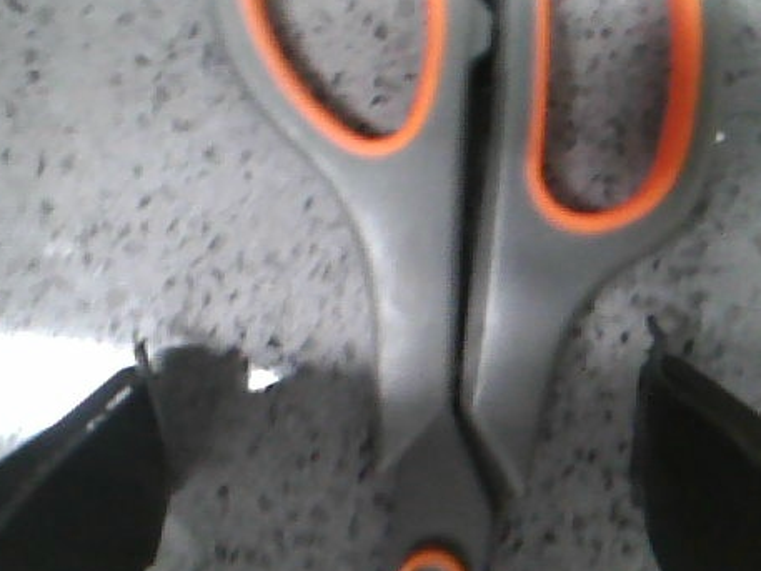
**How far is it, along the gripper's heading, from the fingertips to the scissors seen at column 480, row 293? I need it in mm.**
9 millimetres.

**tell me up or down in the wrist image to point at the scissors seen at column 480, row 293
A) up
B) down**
A

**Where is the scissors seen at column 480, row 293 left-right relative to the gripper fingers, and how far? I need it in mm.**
Right by 10 millimetres.

